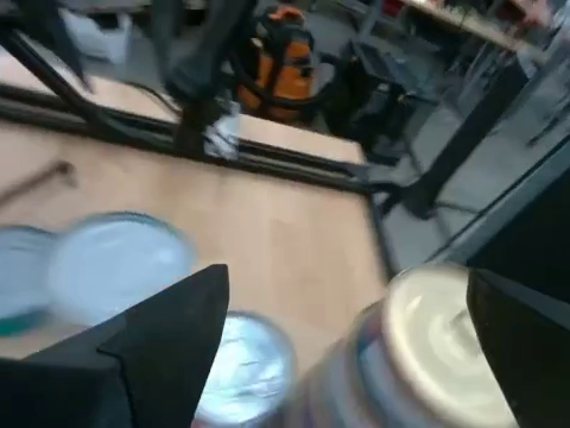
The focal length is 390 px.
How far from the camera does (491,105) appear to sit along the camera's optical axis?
1.753 metres

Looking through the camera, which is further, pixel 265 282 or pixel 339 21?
pixel 339 21

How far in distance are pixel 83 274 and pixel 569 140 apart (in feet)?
4.603

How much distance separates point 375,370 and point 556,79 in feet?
13.548

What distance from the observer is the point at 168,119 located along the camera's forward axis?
2.465 feet

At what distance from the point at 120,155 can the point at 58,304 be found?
0.502 metres

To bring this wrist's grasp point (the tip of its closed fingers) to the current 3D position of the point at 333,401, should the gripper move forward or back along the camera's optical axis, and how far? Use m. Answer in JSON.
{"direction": "forward", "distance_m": 0.098}

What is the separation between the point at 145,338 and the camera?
6.6 centimetres

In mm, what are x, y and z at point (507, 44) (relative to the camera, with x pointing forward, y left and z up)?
(2906, -1772, 1349)

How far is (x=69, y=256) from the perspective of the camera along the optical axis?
0.220m

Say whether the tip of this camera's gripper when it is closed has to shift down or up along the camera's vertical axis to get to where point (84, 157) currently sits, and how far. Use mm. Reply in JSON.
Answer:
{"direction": "up", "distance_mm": 109}

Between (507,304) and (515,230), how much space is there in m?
1.462

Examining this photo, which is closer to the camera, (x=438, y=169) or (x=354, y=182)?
(x=354, y=182)

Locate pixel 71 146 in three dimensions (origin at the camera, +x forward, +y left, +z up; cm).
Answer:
(63.9, 33.9, 10.7)

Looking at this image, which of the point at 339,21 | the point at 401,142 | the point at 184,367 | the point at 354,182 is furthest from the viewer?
the point at 339,21

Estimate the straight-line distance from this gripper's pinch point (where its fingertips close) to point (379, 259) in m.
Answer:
0.611

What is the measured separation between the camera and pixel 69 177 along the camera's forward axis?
598mm

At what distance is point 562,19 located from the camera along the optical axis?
8.911ft

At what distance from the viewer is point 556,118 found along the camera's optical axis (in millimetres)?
3312

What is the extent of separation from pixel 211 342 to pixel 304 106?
2.280 m

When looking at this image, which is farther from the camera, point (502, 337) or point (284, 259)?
point (284, 259)

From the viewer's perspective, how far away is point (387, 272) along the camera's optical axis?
67.1 centimetres

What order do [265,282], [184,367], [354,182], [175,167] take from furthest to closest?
1. [354,182]
2. [175,167]
3. [265,282]
4. [184,367]

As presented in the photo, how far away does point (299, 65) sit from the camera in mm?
2095

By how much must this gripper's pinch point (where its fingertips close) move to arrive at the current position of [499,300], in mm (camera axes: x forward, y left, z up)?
(-21, -31, -1)

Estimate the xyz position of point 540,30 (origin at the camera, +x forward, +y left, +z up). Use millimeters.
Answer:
(2885, -2039, 1465)

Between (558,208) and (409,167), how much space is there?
138.2 centimetres
